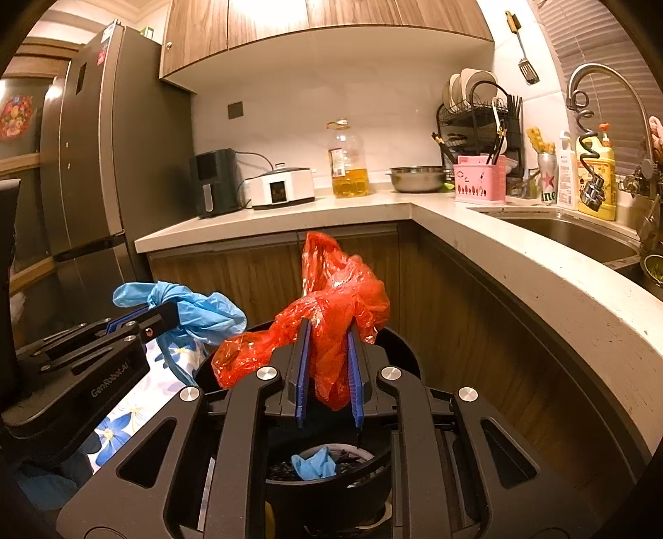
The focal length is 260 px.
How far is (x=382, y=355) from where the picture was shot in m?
0.091

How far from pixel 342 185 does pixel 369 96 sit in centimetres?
55.0

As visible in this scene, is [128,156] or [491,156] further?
[128,156]

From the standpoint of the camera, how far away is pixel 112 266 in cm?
66.9

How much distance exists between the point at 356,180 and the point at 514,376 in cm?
90.5

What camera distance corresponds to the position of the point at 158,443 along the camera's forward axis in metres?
0.045

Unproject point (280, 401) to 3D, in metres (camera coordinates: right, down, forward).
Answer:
(-0.015, 0.042, 0.069)

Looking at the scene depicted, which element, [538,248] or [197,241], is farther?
[197,241]

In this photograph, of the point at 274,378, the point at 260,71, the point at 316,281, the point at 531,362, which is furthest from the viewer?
the point at 260,71

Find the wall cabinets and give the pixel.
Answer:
(323, 24)

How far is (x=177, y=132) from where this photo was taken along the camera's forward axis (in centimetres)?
98.9

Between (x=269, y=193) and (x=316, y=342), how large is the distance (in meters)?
0.891

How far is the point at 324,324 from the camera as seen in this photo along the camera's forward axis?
117 mm

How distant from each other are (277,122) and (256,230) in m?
0.740

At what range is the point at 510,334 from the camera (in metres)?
0.264

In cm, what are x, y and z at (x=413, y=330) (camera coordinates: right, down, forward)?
(28.6, 22.4, 79.7)

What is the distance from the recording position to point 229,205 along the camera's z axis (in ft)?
3.443

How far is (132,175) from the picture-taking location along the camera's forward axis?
0.725 meters
